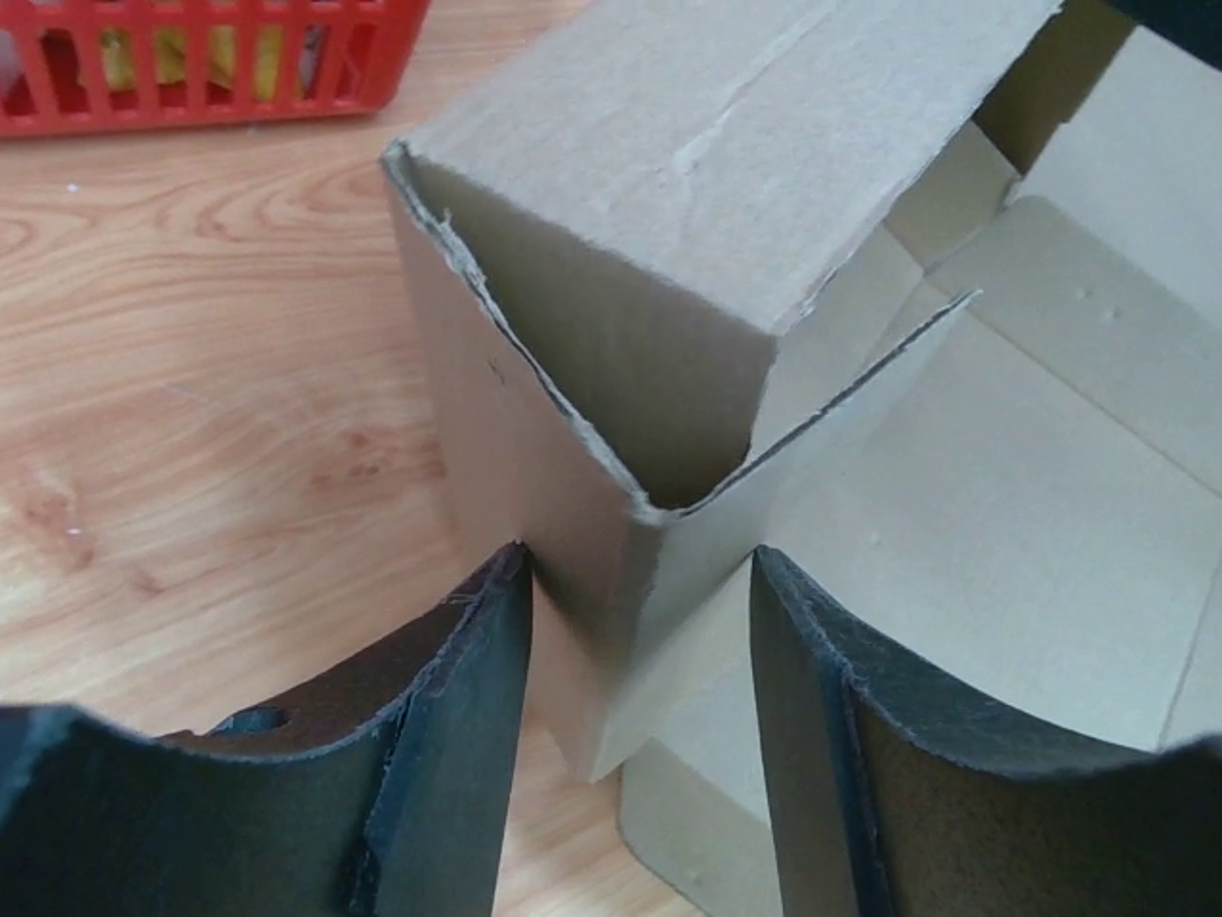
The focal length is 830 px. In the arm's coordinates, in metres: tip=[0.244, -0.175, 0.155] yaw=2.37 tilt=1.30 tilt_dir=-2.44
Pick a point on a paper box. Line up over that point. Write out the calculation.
Paper box: at (652, 186)
Going straight down, the gripper lands at: (638, 562)
Gap right in the picture ~ -0.020 m
Gap up in the picture ~ 0.031 m
Picture right, in the arm's axes = (cos(yaw), sin(yaw)) = (cos(2.37), sin(2.37)) = (-0.717, 0.697)
Picture up, in the arm's axes = (-sin(yaw), cos(yaw)) = (-0.697, -0.717)
Move = gap right * picture right + gap up * picture up = -0.020 * (-0.717, 0.697) + 0.031 * (-0.697, -0.717) = (-0.007, -0.036) m
New position = tip + move = (0.244, -0.175) + (-0.007, -0.036) = (0.237, -0.211) m
Distance to move = sqrt((-0.007)**2 + (-0.036)**2) = 0.037 m
Already lined up (within 0.02 m)? 0.037 >= 0.02, so no
